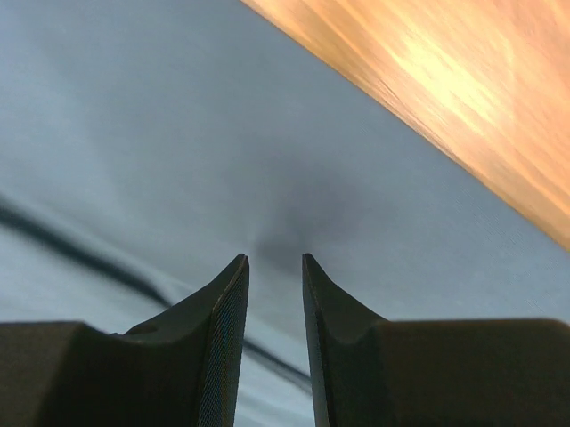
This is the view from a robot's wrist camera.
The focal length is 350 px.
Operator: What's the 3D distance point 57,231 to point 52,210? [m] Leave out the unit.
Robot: 0.013
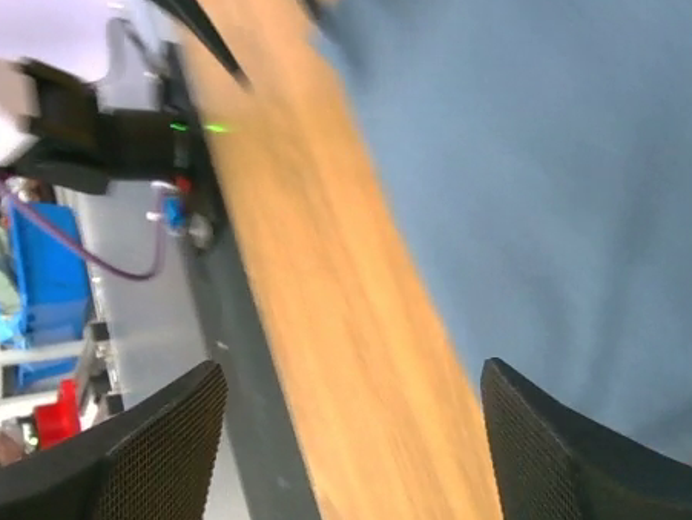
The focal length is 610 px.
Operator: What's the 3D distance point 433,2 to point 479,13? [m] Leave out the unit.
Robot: 0.031
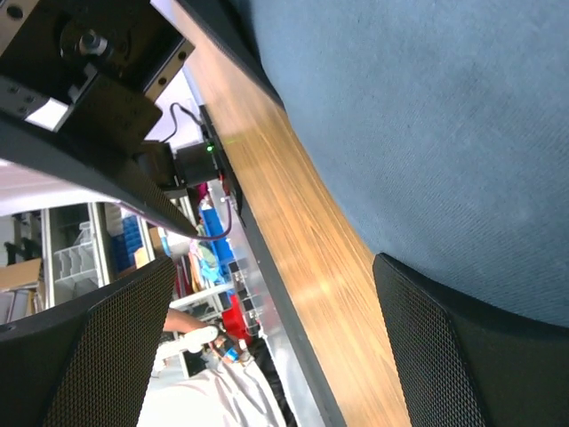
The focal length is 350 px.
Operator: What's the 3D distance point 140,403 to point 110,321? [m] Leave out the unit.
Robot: 0.038
